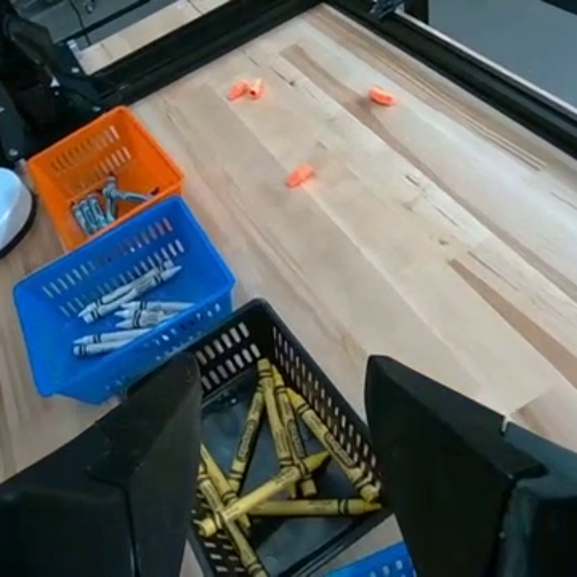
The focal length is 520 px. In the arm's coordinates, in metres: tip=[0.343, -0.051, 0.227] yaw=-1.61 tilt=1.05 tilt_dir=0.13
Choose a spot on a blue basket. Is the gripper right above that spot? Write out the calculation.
Blue basket: at (159, 238)
Where the gripper would land: (370, 552)
Gap right in the picture ≈ -0.138 m
Gap up in the picture ≈ 0.249 m
Picture right, in the arm's axes = (cos(yaw), sin(yaw)) = (cos(-1.61), sin(-1.61)) = (-0.039, -0.999)
Picture up, in the arm's axes = (-sin(yaw), cos(yaw)) = (0.999, -0.039)
Move = gap right × picture right + gap up × picture up = -0.138 × (-0.039, -0.999) + 0.249 × (0.999, -0.039) = (0.254, 0.128) m
Target = tip + move = (0.343, -0.051) + (0.254, 0.128) = (0.597, 0.077) m
Length of the move = √(0.254² + 0.128²) = 0.284 m
Lined up (within 0.02 m)? 0.284 ≥ 0.02, so no
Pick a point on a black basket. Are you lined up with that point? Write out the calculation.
Black basket: at (298, 544)
Where the gripper would land: (370, 552)
Gap right in the picture ≈ -0.044 m
Gap up in the picture ≈ 0.016 m
Picture right, in the arm's axes = (cos(yaw), sin(yaw)) = (cos(-1.61), sin(-1.61)) = (-0.039, -0.999)
Picture up, in the arm's axes = (-sin(yaw), cos(yaw)) = (0.999, -0.039)
Move = gap right × picture right + gap up × picture up = -0.044 × (-0.039, -0.999) + 0.016 × (0.999, -0.039) = (0.018, 0.043) m
Target = tip + move = (0.343, -0.051) + (0.018, 0.043) = (0.361, -0.008) m
Length of the move = √(0.018² + 0.043²) = 0.047 m
Lined up (within 0.02 m)? 0.047 ≥ 0.02, so no
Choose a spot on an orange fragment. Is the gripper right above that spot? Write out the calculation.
Orange fragment: at (302, 173)
Where the gripper would land: (370, 552)
Gap right in the picture ≈ -0.017 m
Gap up in the picture ≈ 0.325 m
Picture right, in the arm's axes = (cos(yaw), sin(yaw)) = (cos(-1.61), sin(-1.61)) = (-0.039, -0.999)
Picture up, in the arm's axes = (-sin(yaw), cos(yaw)) = (0.999, -0.039)
Move = gap right × picture right + gap up × picture up = -0.017 × (-0.039, -0.999) + 0.325 × (0.999, -0.039) = (0.325, 0.004) m
Target = tip + move = (0.343, -0.051) + (0.325, 0.004) = (0.668, -0.047) m
Length of the move = √(0.325² + 0.004²) = 0.325 m
Lined up (within 0.02 m)? 0.325 ≥ 0.02, so no
